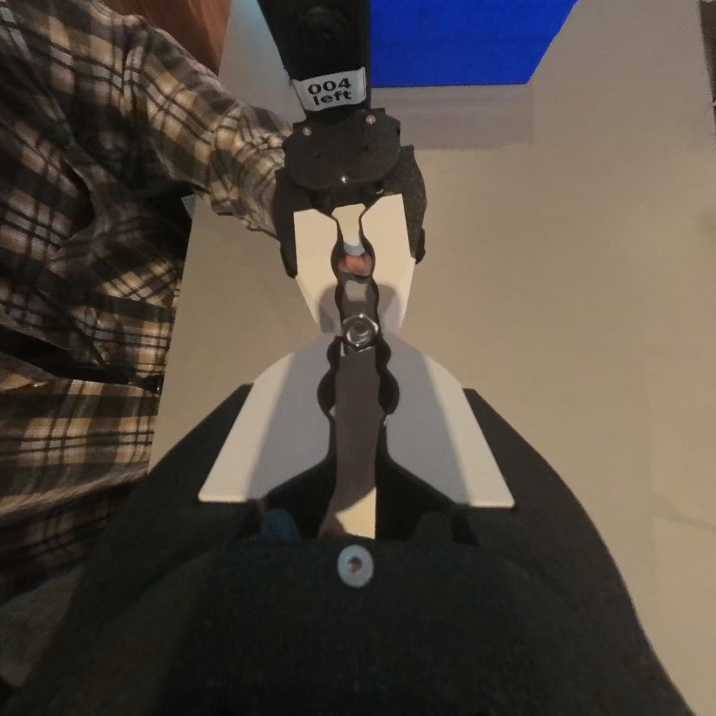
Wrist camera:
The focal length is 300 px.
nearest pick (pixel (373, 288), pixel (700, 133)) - pixel (373, 288)
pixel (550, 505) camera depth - 6.3 cm
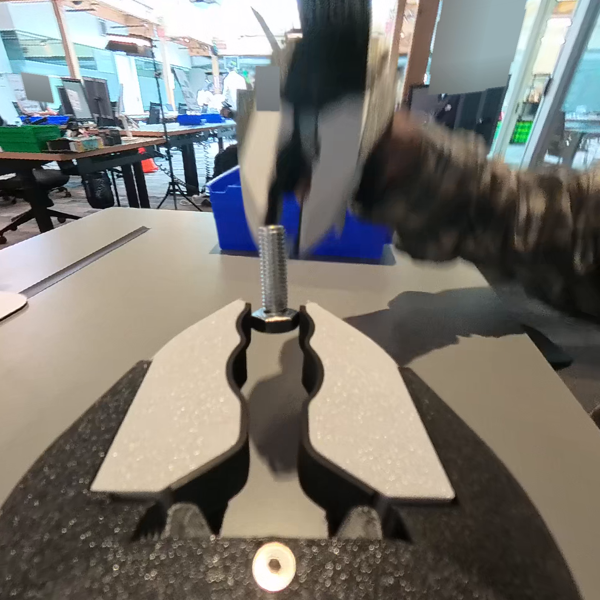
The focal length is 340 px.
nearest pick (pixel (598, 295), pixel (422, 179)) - pixel (422, 179)
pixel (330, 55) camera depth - 21.7 cm
